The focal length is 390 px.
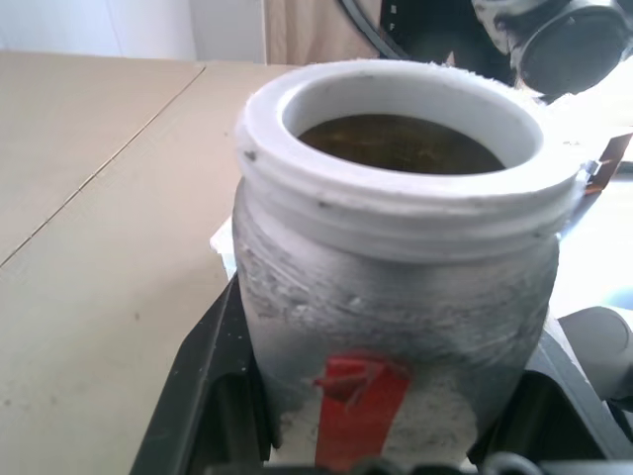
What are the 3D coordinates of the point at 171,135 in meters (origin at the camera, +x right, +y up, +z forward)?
(-0.162, 0.116, 0.434)

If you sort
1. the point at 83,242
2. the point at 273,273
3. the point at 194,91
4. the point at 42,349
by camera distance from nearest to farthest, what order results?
the point at 273,273, the point at 42,349, the point at 83,242, the point at 194,91

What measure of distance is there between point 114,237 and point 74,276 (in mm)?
43

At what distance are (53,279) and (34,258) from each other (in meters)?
0.03

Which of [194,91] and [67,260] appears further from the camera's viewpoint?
[194,91]

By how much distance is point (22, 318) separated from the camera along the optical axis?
0.24 m

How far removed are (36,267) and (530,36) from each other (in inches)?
13.21

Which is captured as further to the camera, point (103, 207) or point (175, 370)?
point (103, 207)

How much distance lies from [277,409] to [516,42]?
8.43 inches

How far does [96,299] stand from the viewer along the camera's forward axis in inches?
9.84

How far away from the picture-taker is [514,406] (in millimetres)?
64

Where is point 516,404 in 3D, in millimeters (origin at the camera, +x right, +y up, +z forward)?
(33, -27, 63)

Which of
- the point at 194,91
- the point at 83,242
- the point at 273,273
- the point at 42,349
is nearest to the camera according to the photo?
the point at 273,273

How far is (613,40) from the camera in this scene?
0.18 m

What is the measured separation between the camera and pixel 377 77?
0.199 ft

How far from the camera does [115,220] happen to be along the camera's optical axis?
313 millimetres

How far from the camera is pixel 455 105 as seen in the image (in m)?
0.06

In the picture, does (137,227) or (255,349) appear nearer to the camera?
(255,349)

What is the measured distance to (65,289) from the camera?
0.26 m

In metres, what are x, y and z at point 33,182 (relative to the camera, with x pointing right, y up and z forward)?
(-0.258, 0.052, 0.350)

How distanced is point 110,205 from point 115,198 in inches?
0.40

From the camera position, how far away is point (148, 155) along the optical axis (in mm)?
396

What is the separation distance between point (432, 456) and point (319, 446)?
0.02 meters
